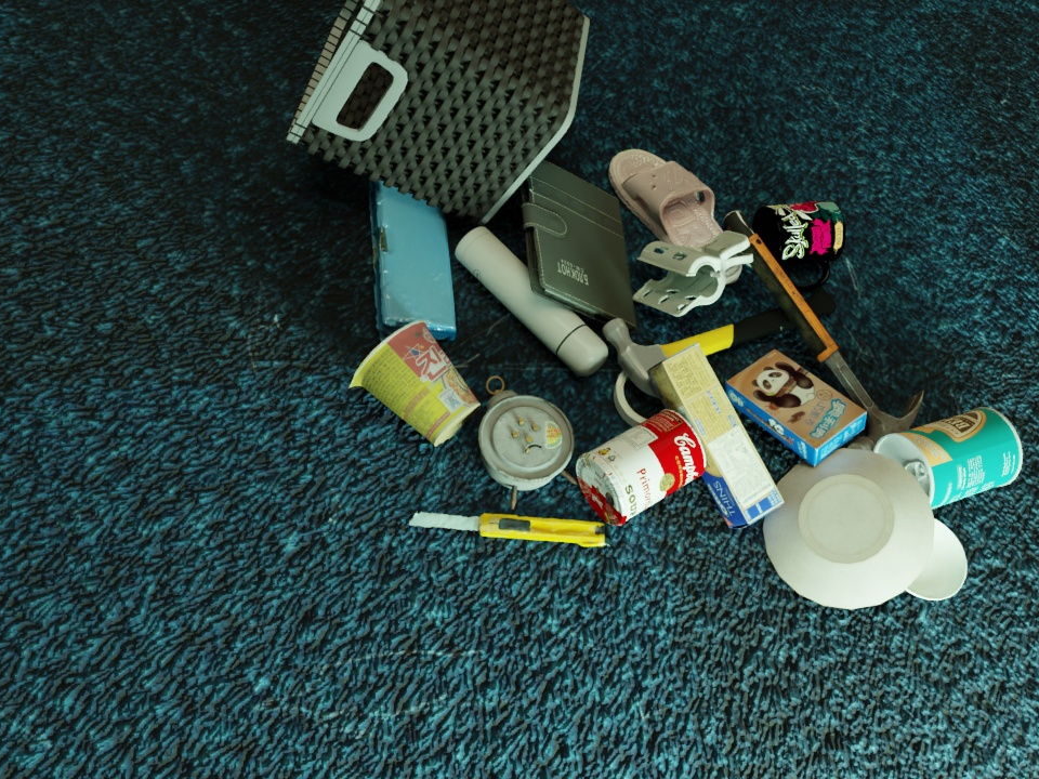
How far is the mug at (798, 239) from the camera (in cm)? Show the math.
Endpoints: (752, 228), (845, 228)
Physical size ≈ 12.3 cm
Size in the image = 845 − 752 = 93 px
Focal length ≈ 990 px
Depth = focal length × physical size / size in the image = 990 × 12.3 / 93 = 130.9 cm
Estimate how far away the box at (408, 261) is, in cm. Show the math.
Endpoints: (381, 182), (390, 327)
Physical size ≈ 17.5 cm
Size in the image = √((390 − 381)² + (327 − 182)²) = 145 px
Depth = focal length × physical size / size in the image = 990 × 17.5 / 145 = 119.5 cm
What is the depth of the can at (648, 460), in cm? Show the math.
Endpoints: (584, 497), (696, 435)
Physical size ≈ 14.1 cm
Size in the image = √((696 − 584)² + (497 − 435)²) = 128 px
Depth = focal length × physical size / size in the image = 990 × 14.1 / 128 = 109.1 cm
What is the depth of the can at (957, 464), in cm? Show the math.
Endpoints: (876, 452), (1004, 416)
Physical size ≈ 15.8 cm
Size in the image = √((1004 − 876)² + (452 − 416)²) = 133 px
Depth = focal length × physical size / size in the image = 990 × 15.8 / 133 = 117.6 cm
